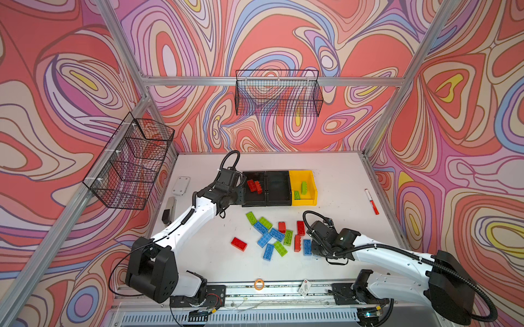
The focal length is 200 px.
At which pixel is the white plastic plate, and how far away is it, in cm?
(182, 183), 107.3 cm
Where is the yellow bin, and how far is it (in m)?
(296, 178), 1.078 m
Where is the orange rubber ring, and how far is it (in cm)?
(259, 280), 77.1 cm
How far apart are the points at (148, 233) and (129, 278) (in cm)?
58.9
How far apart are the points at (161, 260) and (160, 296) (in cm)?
8.0
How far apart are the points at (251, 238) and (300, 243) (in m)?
0.218
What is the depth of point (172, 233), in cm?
46.2
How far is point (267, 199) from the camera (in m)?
0.962
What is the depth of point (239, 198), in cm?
77.3
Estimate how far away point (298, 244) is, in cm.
85.3
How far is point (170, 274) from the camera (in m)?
0.430
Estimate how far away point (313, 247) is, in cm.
75.4
